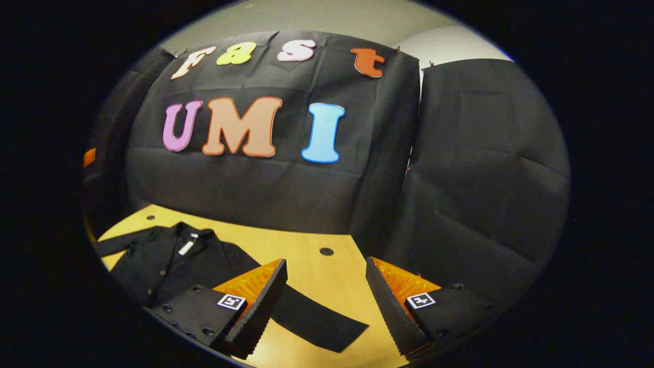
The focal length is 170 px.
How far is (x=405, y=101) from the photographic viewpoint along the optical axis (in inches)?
28.71

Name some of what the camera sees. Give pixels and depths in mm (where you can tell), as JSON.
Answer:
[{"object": "black garment", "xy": [174, 260]}, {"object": "table", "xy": [307, 245], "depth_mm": 613}]

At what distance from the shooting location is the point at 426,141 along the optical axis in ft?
2.512

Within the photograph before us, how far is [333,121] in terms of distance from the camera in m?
0.689

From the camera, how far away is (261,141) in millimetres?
659

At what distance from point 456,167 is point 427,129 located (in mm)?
331

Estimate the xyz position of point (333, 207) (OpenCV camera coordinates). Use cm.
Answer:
(4.6, 4.0, 77.0)

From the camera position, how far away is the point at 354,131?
2.351 feet

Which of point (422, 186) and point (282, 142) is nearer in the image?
point (282, 142)

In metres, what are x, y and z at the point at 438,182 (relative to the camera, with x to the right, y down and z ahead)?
(0.565, -0.096, 0.685)

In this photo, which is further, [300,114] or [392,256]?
[392,256]

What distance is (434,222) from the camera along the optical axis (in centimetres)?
66.5

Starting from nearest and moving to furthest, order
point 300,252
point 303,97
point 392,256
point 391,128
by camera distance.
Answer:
1. point 300,252
2. point 303,97
3. point 391,128
4. point 392,256

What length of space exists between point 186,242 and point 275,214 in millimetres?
423

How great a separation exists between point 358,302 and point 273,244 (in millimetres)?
376

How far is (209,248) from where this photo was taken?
1.384 feet

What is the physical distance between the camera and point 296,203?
737 mm

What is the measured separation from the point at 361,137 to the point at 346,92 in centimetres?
27.9
